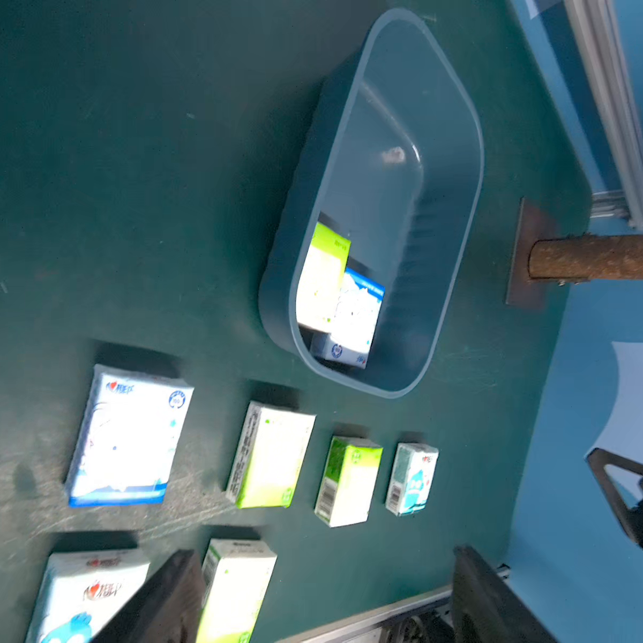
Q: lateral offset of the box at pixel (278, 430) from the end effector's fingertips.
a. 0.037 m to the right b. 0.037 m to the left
b. 0.037 m to the left
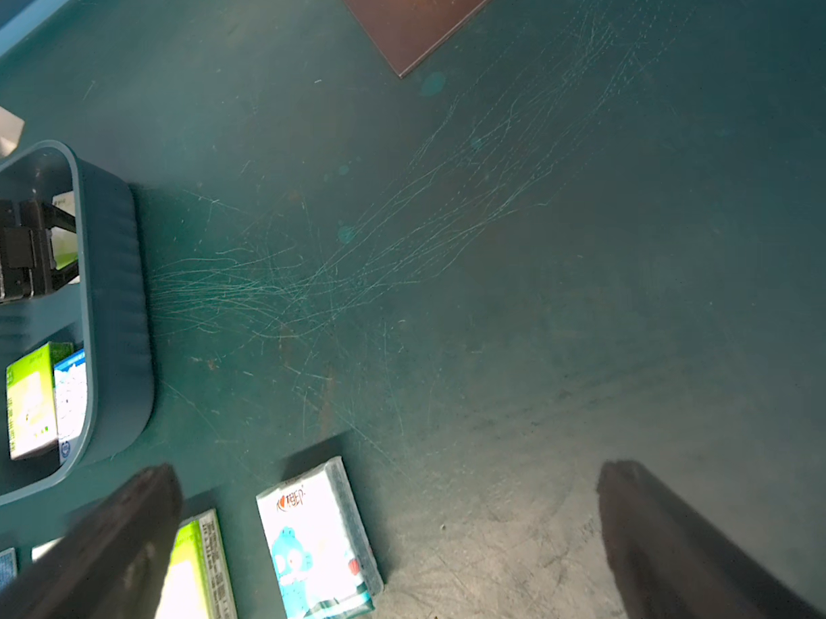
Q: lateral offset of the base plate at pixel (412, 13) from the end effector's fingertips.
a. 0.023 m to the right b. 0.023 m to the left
a. 0.023 m to the right
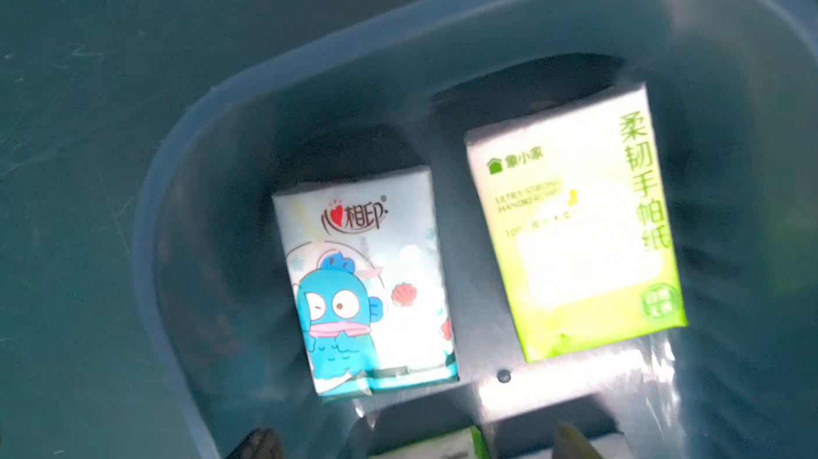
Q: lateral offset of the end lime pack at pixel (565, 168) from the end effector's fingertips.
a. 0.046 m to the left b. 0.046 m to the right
b. 0.046 m to the right
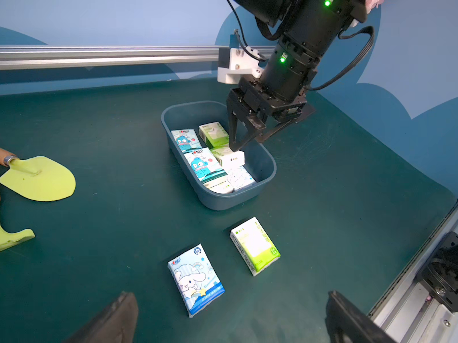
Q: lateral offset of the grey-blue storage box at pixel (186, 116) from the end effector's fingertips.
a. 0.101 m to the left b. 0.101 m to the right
a. 0.101 m to the left
